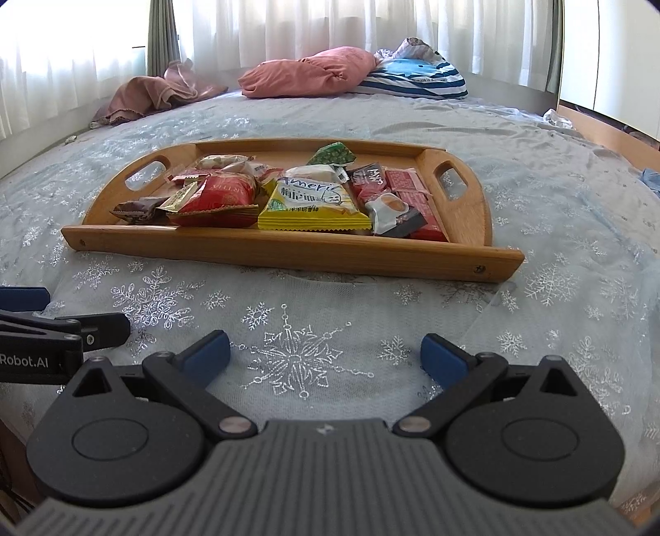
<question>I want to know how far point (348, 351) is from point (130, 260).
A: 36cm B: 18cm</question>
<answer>B</answer>
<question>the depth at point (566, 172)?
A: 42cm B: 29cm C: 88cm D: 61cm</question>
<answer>A</answer>
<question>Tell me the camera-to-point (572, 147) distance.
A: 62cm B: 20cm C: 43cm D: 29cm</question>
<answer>A</answer>
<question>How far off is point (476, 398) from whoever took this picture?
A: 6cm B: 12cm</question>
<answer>A</answer>
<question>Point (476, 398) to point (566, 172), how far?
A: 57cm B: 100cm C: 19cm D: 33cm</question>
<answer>A</answer>
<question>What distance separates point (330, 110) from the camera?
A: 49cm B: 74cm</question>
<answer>B</answer>
